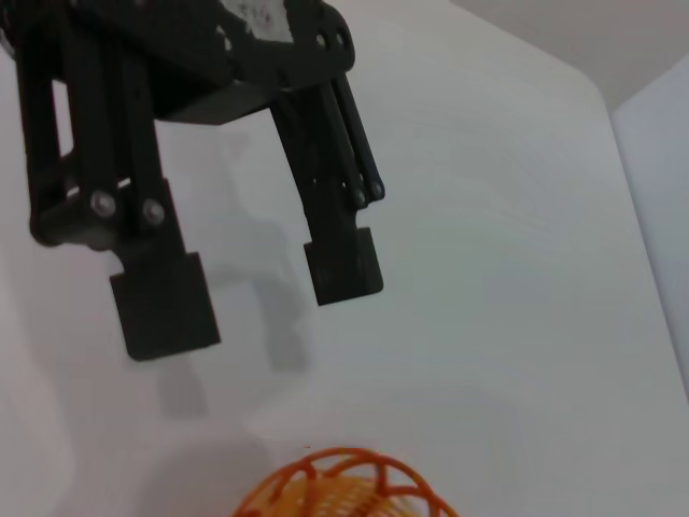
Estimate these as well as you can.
<question>I'm trying to figure out how much farther back the point at (568, 145) is than the point at (488, 400). Any idea, in cm? Just the number.</question>
<answer>16.0</answer>
<question>how far the point at (488, 400) from the point at (568, 145)
(in cm) Just the number.</question>
<answer>24.6</answer>
<question>Is the point at (554, 82) nearer than 75 centimetres to the camera or not? Write 1 for yes and 0 for no.</question>
<answer>1</answer>
<question>What's the camera's distance to the point at (304, 241), in cm? Just the number.</question>
<answer>33.5</answer>
<question>Would you say the point at (417, 96) is behind the point at (115, 430), depth-wise, from the camera's view? Write 1 for yes and 0 for no.</question>
<answer>1</answer>
<question>Tell me the distance from the viewpoint to the point at (235, 377). (in cm) Just the number.</question>
<answer>28.1</answer>
